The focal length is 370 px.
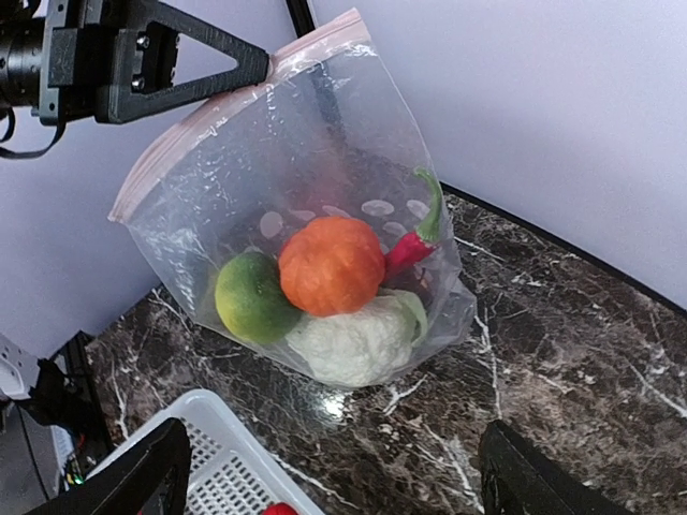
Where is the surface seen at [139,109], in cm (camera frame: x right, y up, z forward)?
(-9.3, 7.1, 14.9)

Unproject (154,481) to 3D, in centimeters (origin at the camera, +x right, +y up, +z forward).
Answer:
(-4.5, -5.6, 7.3)

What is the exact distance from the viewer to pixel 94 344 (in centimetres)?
59.4

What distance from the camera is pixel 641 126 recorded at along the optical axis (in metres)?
0.310

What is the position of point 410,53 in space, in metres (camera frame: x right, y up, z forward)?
(0.126, 0.335, 0.529)

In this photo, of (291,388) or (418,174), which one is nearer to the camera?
(418,174)

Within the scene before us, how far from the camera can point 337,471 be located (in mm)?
371

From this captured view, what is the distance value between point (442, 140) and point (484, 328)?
0.340 metres

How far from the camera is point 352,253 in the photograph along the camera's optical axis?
9.75 inches

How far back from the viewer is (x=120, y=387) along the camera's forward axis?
51.4 centimetres

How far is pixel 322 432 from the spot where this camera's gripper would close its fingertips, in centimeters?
35.1

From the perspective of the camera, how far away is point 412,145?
19.1 cm

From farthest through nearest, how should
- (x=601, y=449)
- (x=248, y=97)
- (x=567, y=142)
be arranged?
(x=567, y=142)
(x=601, y=449)
(x=248, y=97)

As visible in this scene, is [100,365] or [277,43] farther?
[277,43]

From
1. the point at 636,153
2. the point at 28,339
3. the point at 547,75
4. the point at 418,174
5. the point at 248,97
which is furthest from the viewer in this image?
the point at 28,339

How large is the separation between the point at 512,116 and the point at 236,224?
0.440m

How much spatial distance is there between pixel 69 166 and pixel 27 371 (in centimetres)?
34.3

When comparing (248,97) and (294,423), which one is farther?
(294,423)

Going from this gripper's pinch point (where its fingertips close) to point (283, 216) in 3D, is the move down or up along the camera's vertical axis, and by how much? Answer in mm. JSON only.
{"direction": "up", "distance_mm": 78}

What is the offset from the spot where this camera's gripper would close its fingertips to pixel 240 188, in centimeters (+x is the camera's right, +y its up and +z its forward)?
(-5.3, 9.2, 10.9)

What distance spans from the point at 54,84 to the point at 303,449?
423 mm

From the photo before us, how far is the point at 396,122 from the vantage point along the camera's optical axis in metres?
0.181

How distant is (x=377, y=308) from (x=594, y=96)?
0.376 metres

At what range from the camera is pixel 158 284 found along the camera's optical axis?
28.60 inches

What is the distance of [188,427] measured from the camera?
1.195 feet

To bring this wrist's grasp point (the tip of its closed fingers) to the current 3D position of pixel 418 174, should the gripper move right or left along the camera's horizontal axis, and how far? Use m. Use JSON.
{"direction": "right", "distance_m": 0.049}

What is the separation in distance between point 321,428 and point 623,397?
1.227ft
